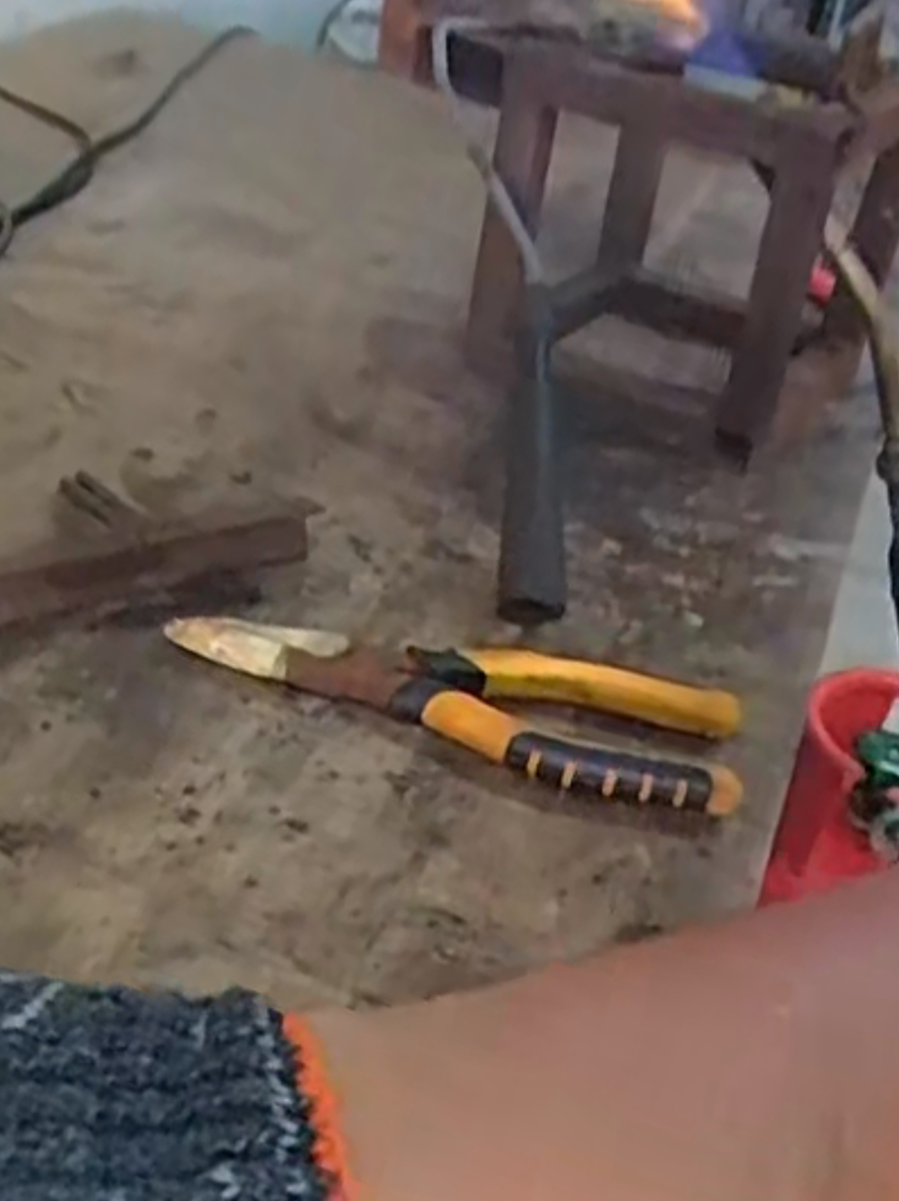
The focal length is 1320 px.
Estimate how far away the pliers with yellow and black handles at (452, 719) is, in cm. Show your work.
Opposite edges: (178, 618), (733, 809)
Actual span ≈ 19.3 cm
Span in pixels = √((733 − 178)² + (809 − 618)²) = 587 px
Distance = focal length × actual span / span in pixels = 1320 × 19.3 / 587 = 43.4 cm
